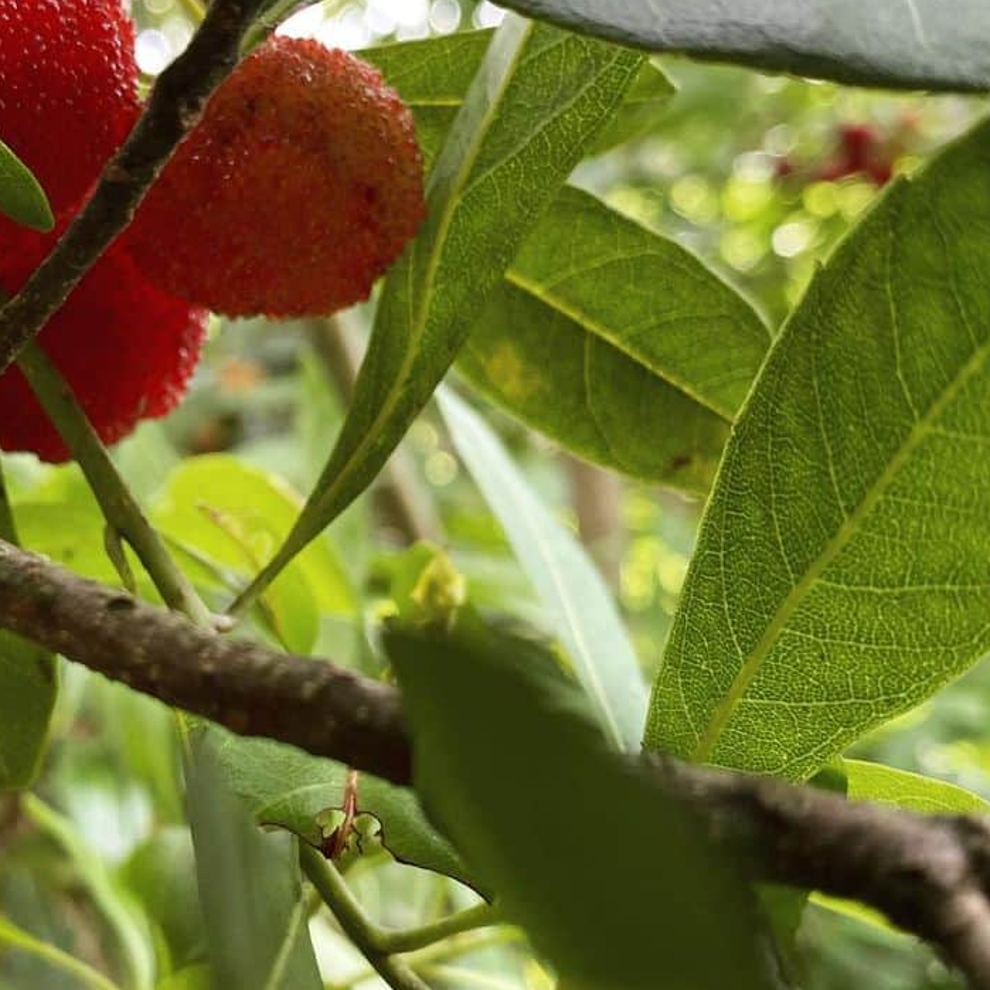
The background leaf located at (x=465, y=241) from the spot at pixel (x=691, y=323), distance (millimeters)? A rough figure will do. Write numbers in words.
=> Thirty-eight millimetres
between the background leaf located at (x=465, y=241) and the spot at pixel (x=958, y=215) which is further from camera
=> The background leaf located at (x=465, y=241)
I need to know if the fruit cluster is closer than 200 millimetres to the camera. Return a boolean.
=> True
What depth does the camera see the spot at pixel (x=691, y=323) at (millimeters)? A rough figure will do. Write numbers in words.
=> One hundred eighty-six millimetres
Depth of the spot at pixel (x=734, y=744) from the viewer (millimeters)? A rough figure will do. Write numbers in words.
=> One hundred forty-eight millimetres
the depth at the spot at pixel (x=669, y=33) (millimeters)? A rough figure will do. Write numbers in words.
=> One hundred twenty-eight millimetres
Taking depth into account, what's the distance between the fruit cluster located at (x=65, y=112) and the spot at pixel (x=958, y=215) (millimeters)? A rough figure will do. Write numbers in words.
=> Sixty-four millimetres
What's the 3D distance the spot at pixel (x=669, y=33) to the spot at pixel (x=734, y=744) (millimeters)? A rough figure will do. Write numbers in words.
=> Forty-eight millimetres
